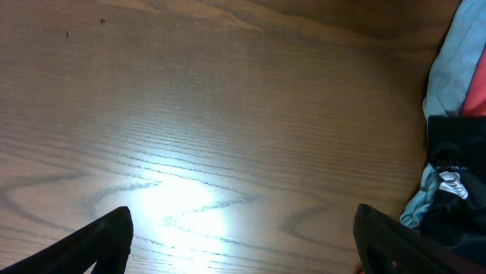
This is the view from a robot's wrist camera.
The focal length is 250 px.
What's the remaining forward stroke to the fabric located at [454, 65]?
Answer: Looks like 19.5 centimeters.
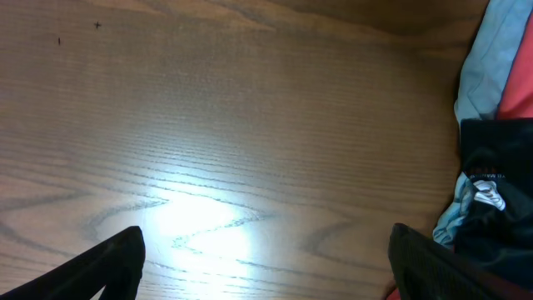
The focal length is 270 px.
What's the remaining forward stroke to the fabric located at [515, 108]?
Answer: Looks like 18.2 centimeters.
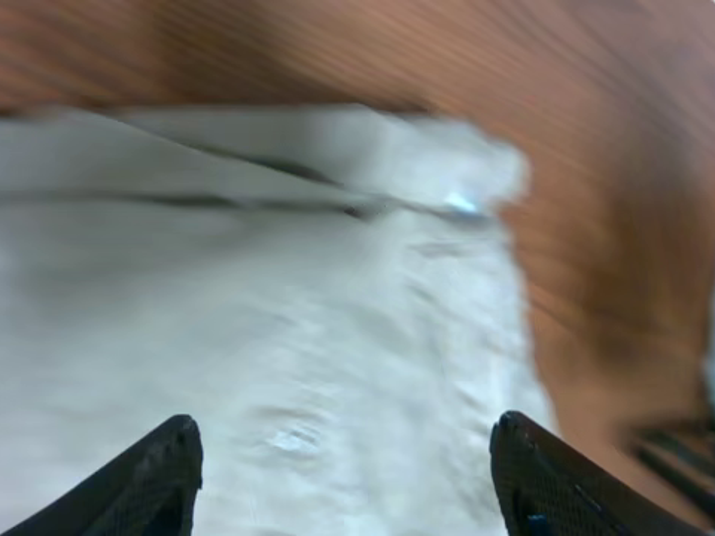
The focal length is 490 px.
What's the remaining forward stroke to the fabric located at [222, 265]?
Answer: Looks like 13.3 centimeters.
